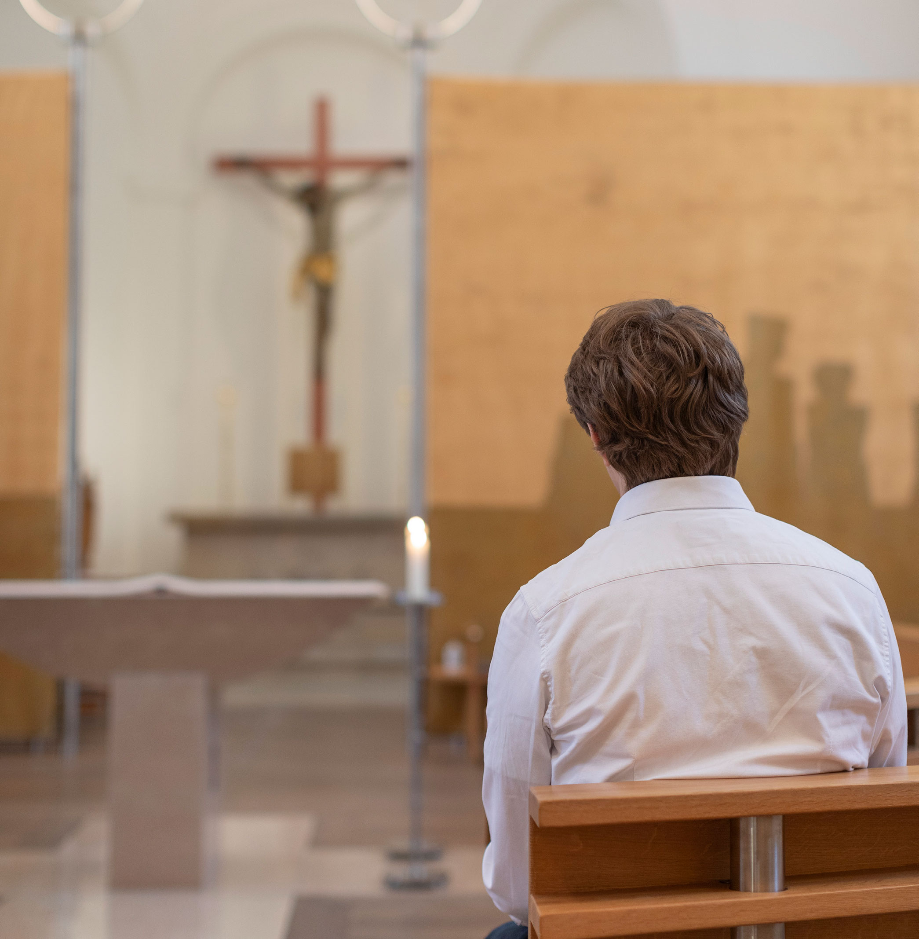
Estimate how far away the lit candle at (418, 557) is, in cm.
262.1
